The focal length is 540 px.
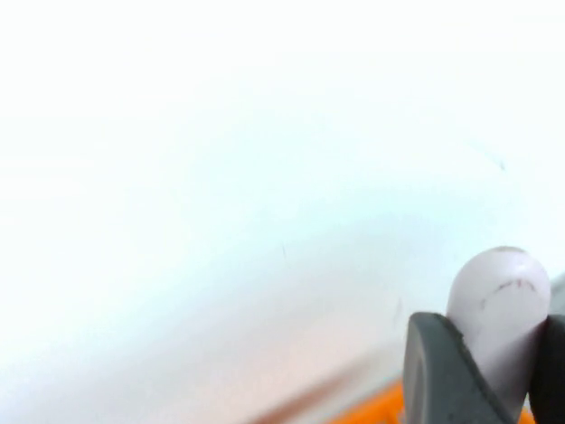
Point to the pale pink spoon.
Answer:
[499,306]

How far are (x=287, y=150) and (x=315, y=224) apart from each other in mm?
67

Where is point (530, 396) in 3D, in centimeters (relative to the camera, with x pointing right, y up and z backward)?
(5.1, -3.8, -11.4)

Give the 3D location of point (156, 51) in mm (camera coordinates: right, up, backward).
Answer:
(-63, 81, -277)

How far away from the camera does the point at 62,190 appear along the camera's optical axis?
0.955ft

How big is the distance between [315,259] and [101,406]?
0.18 meters

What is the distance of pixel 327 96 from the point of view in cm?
33.7

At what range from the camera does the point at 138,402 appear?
38.9cm

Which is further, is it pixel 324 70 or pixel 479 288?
pixel 324 70

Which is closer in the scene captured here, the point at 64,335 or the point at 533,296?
the point at 533,296

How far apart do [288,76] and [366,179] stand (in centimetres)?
10.6

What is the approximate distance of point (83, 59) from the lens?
0.26 m

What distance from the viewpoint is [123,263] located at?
330mm

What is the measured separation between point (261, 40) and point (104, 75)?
0.281 ft

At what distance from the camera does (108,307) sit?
33.9 cm

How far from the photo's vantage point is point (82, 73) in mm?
266

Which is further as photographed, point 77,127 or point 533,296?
point 77,127

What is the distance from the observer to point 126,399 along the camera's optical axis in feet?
1.25
